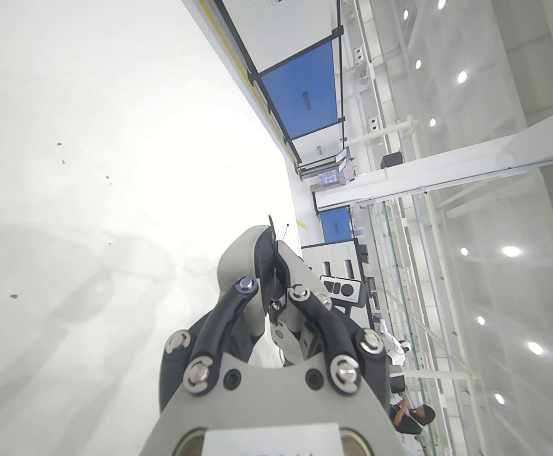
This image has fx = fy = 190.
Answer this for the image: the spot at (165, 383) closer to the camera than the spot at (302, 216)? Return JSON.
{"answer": true}
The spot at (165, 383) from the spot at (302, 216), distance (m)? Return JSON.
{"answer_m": 2.88}
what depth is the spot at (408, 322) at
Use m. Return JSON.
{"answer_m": 4.17}
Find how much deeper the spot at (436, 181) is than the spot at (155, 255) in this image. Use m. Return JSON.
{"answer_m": 2.69}
